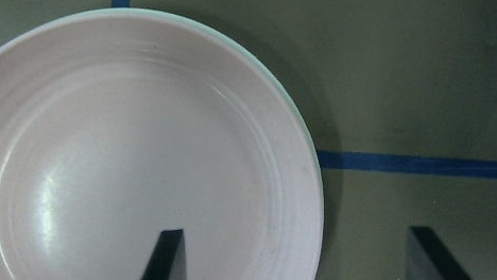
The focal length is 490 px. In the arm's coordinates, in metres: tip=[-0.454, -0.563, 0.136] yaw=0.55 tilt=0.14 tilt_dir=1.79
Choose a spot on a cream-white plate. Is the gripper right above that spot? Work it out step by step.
Cream-white plate: pixel (115, 127)
Where the gripper would land: (267, 179)
Gap right in the picture ≈ -0.088 m
Gap up in the picture ≈ 0.031 m
Picture right, in the arm's axes = (cos(yaw), sin(yaw)) = (cos(0.55), sin(0.55)) = (0.853, 0.523)
Picture up, in the arm's axes = (-sin(yaw), cos(yaw)) = (-0.523, 0.853)
Move = gap right × picture right + gap up × picture up = -0.088 × (0.853, 0.523) + 0.031 × (-0.523, 0.853) = (-0.091, -0.020) m
Goal = tip + move = (-0.454, -0.563) + (-0.091, -0.020) = (-0.545, -0.583) m
Length of the move = √((-0.091)² + (-0.020)²) = 0.093 m
Lined up (within 0.02 m)? 0.093 ≥ 0.02, so no
